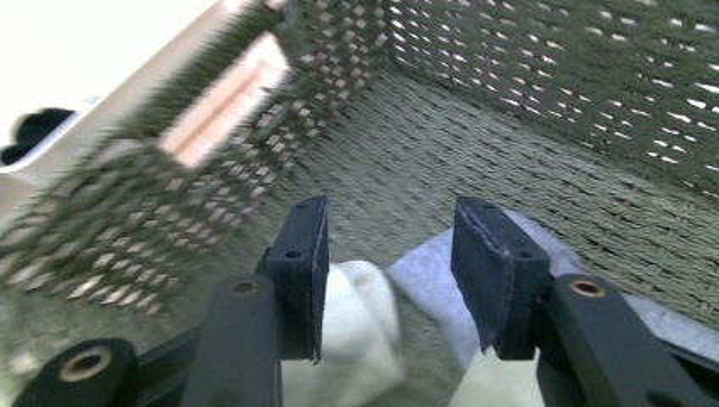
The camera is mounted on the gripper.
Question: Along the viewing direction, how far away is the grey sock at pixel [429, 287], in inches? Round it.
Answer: 8 inches

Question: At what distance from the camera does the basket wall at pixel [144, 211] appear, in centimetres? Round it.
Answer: 18 centimetres

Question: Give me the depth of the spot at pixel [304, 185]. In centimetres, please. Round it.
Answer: 25 centimetres

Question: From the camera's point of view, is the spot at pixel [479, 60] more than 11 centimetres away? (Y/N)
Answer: Y

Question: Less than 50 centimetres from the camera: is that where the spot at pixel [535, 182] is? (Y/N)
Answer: Y

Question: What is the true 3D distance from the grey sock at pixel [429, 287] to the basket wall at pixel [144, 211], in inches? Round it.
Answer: 6 inches

